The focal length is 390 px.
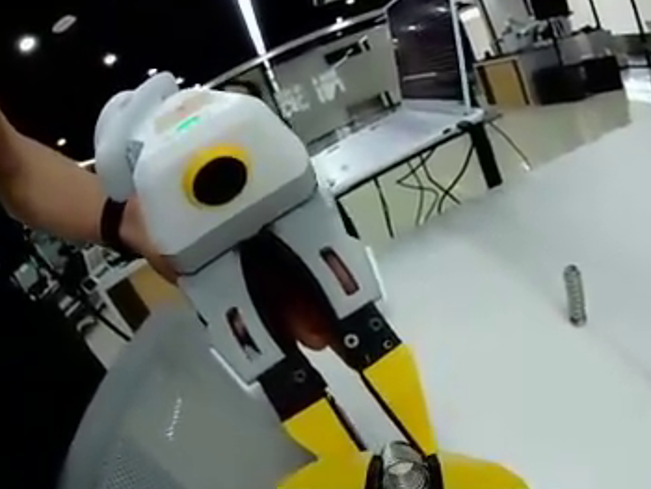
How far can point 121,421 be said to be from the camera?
249 millimetres

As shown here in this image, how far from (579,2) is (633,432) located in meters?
6.178

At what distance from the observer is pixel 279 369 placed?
0.500 ft

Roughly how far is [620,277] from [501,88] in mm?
5089

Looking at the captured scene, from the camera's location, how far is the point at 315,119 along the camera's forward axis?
5.651 metres

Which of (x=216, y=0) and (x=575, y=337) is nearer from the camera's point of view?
(x=575, y=337)

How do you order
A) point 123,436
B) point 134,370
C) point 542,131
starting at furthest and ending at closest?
point 542,131
point 134,370
point 123,436

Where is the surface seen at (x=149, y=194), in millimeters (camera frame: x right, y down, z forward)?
(-69, -20, 142)

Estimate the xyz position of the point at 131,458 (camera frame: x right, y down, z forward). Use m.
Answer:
(-0.150, 0.147, 0.232)

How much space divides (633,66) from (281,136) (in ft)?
18.877

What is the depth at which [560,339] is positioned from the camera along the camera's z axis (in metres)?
0.289

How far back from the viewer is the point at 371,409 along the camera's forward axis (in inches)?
13.05

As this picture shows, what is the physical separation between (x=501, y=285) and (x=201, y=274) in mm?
334

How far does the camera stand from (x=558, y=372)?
10.23 inches

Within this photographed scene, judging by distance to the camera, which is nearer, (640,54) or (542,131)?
(542,131)

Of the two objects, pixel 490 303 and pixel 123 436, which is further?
pixel 490 303

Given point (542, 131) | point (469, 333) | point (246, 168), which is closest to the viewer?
point (246, 168)

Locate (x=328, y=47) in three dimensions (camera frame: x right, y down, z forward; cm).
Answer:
(-6.8, -293.4, 535.2)

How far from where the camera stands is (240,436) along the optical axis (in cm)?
33.1

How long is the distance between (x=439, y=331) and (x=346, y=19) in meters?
6.312

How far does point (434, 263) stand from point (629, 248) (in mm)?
256

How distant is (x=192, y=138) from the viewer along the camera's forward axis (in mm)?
135

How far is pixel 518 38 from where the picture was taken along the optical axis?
4.298 metres
